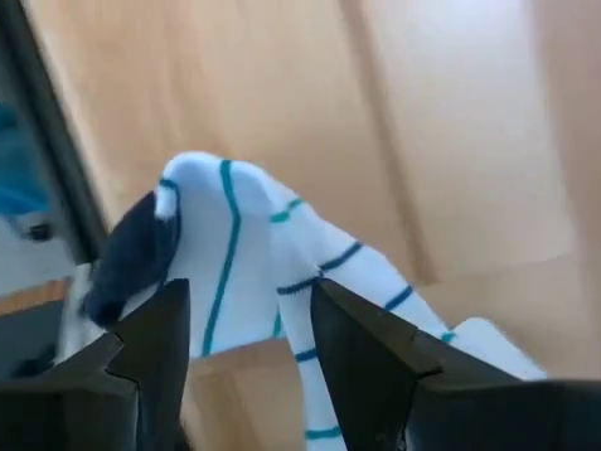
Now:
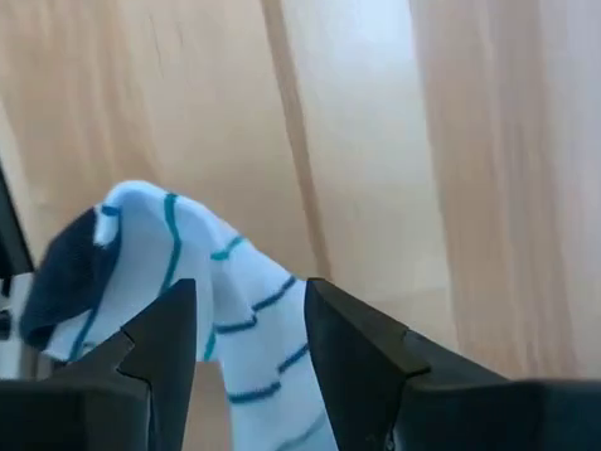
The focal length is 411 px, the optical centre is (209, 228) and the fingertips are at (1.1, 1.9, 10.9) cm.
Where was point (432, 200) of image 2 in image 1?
[553, 172]
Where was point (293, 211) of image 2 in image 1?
[375, 183]
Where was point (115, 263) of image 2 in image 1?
[179, 235]
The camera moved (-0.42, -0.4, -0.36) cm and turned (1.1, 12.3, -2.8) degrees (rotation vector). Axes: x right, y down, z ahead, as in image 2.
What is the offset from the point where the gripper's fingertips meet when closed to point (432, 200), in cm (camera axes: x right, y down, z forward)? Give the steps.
In image 1: (553, 172)
Lens distortion: small
Without the rotation = (553, 172) rotated by (-1.1, -12.3, 2.8) degrees = (425, 200)
Disparity in x = 425 - 432 = -7 px, too small to triangulate
Depth ≈ 13.3 cm
Right of the camera = (x - centre x) × depth / focal length = (432 - 209) × 13.3 / 411 = 7.2 cm
Down from the camera = (y - centre y) × depth / focal length = (200 - 228) × 13.3 / 411 = -0.9 cm
From the fingertips = (right, down, depth) - fingertips = (7.2, -0.9, 13.3) - (1.1, 1.9, 10.9) = (6.1, -2.8, 2.4) cm
Is that point where the fingertips would close? no
